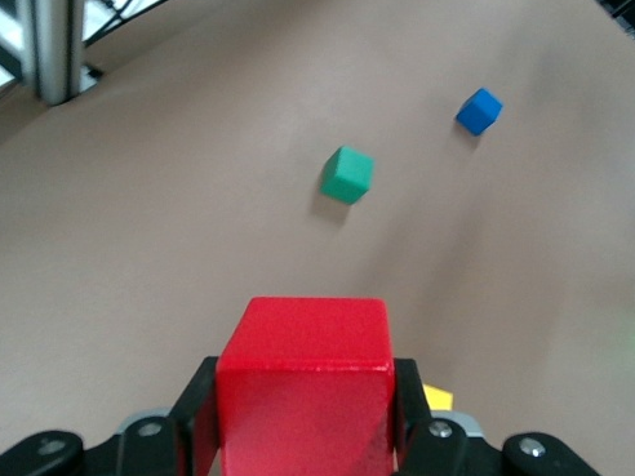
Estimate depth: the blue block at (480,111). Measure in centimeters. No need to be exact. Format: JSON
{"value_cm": 82}
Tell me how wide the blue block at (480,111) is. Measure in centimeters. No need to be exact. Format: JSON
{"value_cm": 7}
